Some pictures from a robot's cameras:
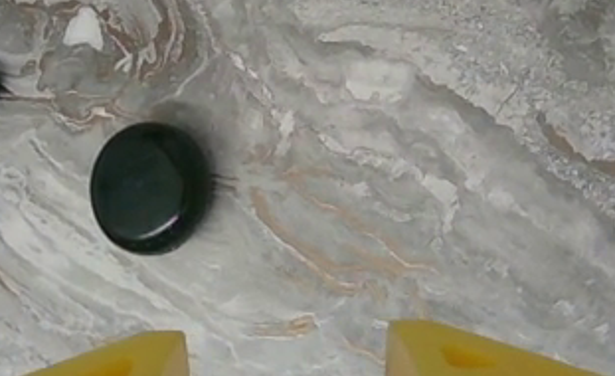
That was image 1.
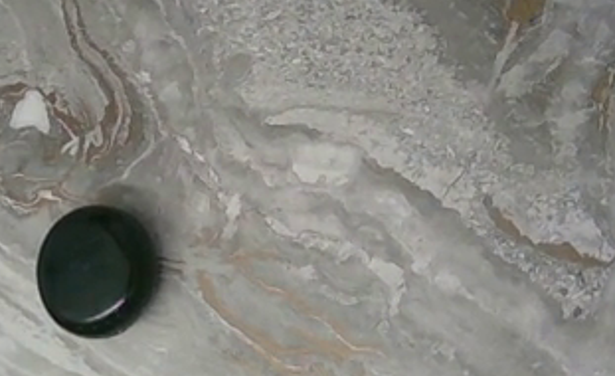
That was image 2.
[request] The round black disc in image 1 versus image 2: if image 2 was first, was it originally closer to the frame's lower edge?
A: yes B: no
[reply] A: yes
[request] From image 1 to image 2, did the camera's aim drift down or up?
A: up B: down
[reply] A: up
